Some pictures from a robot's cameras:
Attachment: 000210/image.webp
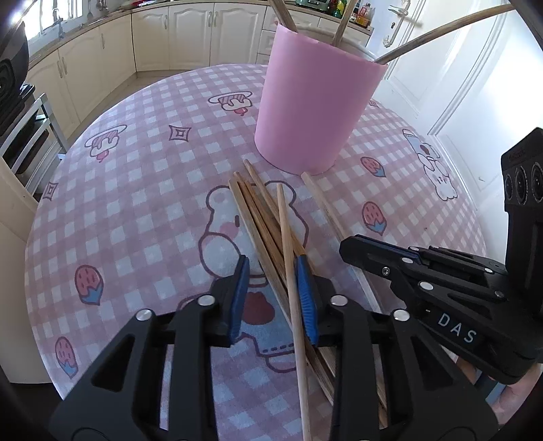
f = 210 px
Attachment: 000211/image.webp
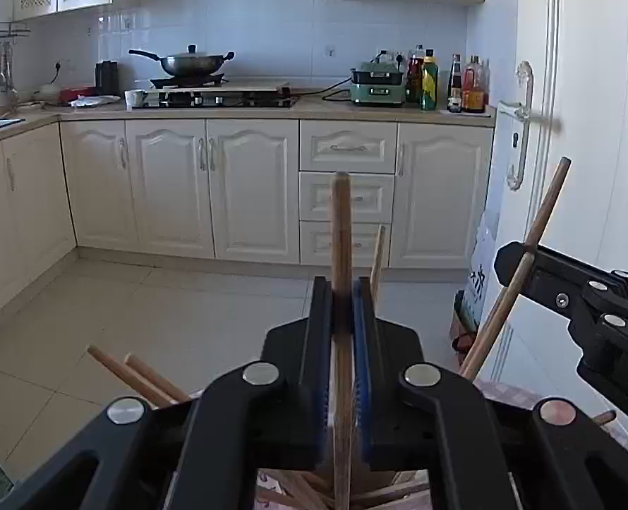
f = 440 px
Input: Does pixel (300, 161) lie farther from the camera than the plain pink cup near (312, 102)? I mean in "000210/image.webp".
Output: Yes
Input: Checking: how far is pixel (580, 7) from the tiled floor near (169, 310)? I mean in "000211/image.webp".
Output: 68in
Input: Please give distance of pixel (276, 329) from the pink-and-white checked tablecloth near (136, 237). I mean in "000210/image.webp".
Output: 4in
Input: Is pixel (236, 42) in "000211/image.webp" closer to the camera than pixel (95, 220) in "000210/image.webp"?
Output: No
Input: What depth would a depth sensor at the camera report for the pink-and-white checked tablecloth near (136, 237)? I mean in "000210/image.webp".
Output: 5in
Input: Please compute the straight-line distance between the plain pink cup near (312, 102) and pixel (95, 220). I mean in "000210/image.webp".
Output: 7in
